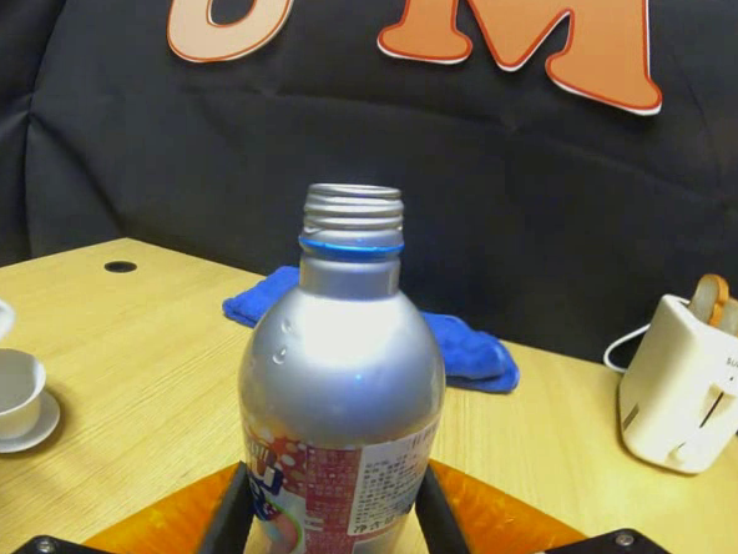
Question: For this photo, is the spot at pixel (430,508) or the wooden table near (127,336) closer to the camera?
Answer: The spot at pixel (430,508).

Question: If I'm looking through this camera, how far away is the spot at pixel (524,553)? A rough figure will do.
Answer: 8cm.

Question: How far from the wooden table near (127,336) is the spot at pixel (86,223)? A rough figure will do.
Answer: 55cm.

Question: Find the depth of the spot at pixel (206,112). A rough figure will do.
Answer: 57cm.

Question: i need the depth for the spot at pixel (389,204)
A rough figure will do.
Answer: 10cm.

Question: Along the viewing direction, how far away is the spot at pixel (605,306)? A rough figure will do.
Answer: 49cm.

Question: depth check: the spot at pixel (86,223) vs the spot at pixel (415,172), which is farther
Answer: The spot at pixel (86,223).

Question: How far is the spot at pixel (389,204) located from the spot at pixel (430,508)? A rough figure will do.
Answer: 11cm.

